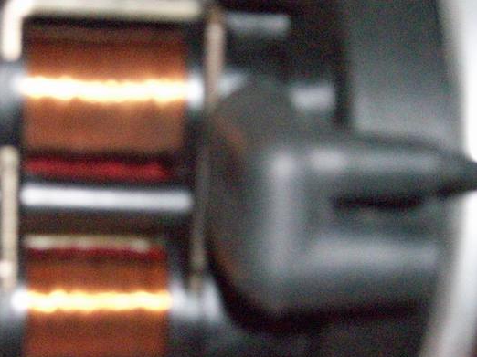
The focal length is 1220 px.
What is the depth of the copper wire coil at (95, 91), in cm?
21.3
